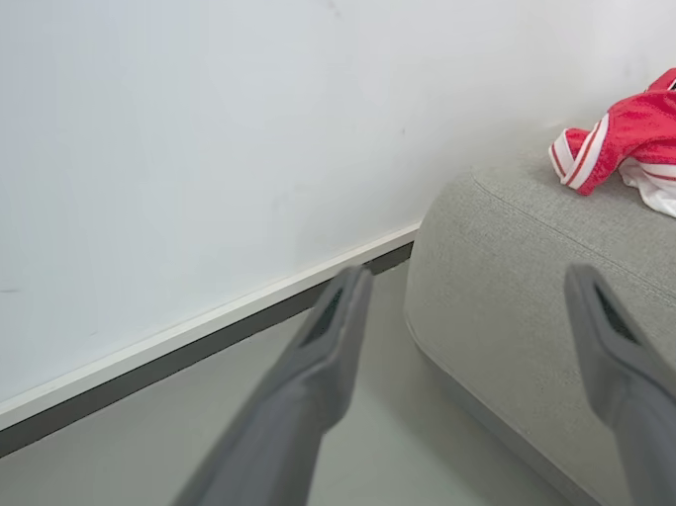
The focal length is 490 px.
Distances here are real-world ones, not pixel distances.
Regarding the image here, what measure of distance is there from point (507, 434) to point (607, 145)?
1.096ft

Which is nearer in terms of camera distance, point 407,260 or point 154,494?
point 154,494

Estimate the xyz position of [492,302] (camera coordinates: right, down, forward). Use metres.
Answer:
(0.147, 0.049, 0.445)

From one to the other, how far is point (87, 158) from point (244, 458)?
48.3 cm

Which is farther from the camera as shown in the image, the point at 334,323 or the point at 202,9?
the point at 202,9

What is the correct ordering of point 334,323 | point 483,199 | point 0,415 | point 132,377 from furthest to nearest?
point 132,377, point 0,415, point 483,199, point 334,323

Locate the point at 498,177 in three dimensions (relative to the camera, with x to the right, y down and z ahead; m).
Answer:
(0.158, -0.076, 0.458)

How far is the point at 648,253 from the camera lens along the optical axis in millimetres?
351

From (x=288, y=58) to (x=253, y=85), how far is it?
49 millimetres

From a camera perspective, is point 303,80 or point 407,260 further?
point 407,260

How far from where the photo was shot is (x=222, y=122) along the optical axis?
542mm

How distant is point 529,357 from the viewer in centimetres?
42.5

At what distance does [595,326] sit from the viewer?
7.9 cm

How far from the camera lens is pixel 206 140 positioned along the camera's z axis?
0.543m

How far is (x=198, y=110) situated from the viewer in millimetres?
522

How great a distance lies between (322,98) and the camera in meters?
0.597

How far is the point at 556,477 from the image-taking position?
46.6 cm

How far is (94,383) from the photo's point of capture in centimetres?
60.6

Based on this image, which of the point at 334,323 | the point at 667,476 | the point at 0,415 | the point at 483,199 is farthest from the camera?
the point at 0,415

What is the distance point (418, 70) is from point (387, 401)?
45.5cm

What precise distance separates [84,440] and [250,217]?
0.309 metres

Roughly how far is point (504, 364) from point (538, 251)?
0.125 m

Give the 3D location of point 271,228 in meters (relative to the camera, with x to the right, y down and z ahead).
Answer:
(-0.081, -0.031, 0.657)
